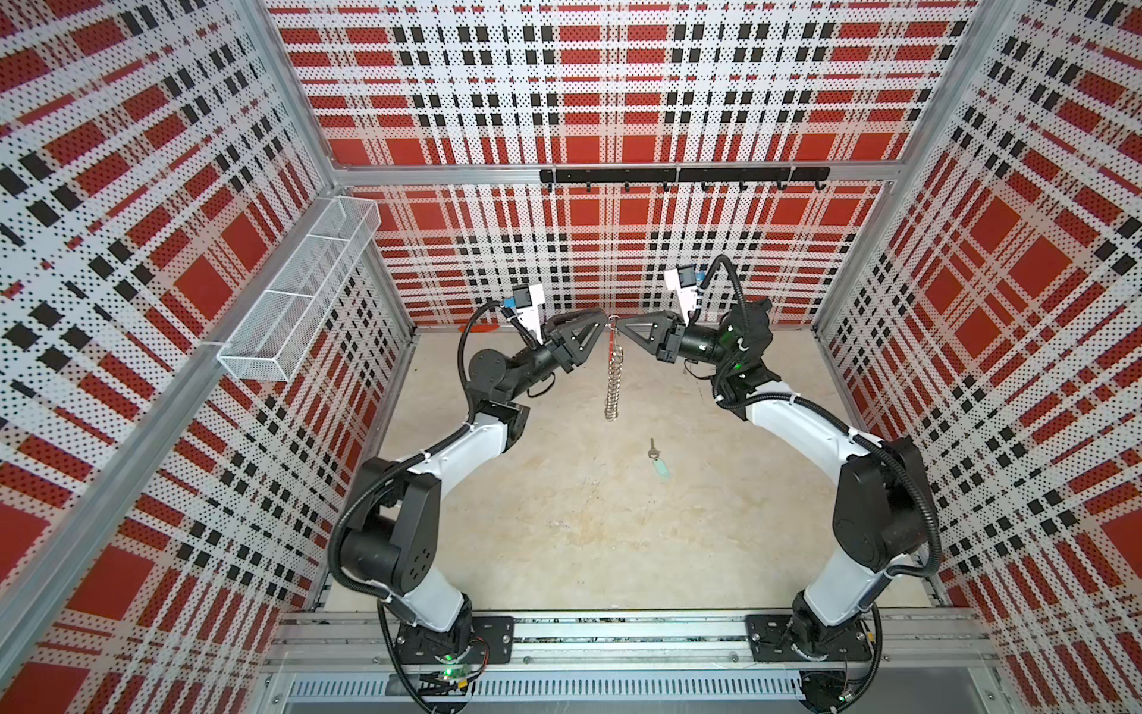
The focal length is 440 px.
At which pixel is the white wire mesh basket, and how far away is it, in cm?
(269, 343), 69.7 cm
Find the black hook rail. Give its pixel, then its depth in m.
(588, 176), 0.906 m
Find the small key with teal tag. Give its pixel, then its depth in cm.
(653, 453), 99.6 cm
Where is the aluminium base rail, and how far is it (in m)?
(562, 663), 0.736 m
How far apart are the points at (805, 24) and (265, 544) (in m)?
1.276
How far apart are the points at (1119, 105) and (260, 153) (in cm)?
126.4
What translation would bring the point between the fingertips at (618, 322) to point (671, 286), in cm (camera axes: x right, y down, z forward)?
8.1, -5.1, -3.8
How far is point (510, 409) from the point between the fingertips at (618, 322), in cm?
22.2
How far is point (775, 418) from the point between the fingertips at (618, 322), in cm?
27.9
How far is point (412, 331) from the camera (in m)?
1.277
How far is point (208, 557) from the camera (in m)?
0.637
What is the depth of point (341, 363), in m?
0.983
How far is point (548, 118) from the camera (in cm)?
85.5
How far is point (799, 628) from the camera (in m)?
0.668
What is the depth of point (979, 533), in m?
0.763
